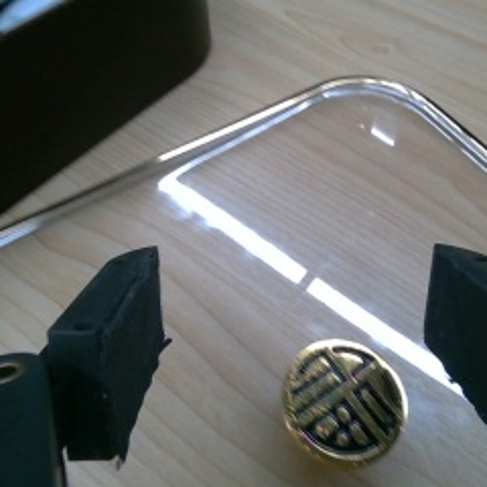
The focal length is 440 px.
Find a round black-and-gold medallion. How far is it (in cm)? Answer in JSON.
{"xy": [345, 400], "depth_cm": 11.7}
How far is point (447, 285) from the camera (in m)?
0.089
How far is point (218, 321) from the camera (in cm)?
15.9
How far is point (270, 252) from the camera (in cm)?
17.4
